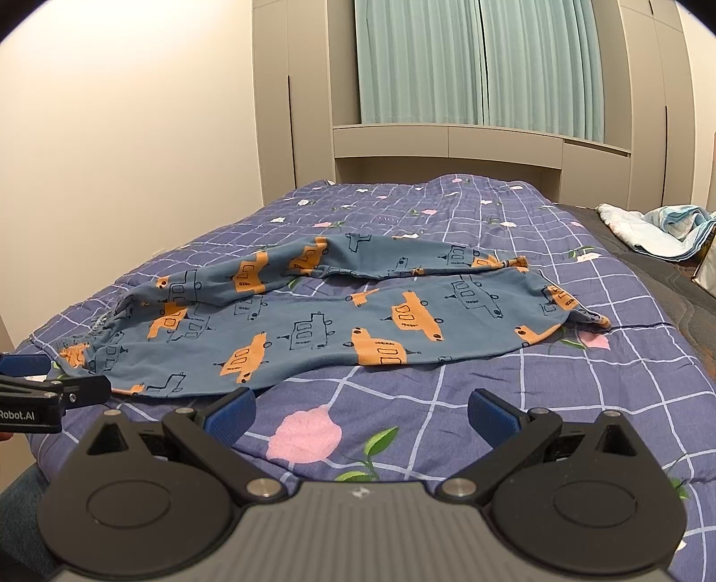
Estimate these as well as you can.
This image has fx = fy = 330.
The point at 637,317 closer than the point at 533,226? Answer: Yes
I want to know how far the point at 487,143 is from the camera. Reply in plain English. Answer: Looks like 1.623m.
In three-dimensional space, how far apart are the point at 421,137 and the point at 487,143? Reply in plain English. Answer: ~0.387m
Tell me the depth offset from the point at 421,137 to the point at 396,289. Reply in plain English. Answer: Estimated -1.310m.
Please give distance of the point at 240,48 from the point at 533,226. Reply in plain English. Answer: Somewhere around 2.138m.
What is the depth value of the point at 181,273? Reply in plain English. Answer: The point at 181,273 sits about 0.391m away.
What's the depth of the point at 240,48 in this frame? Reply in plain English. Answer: Depth: 1.568m.
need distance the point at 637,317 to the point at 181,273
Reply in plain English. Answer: Close to 0.590m.
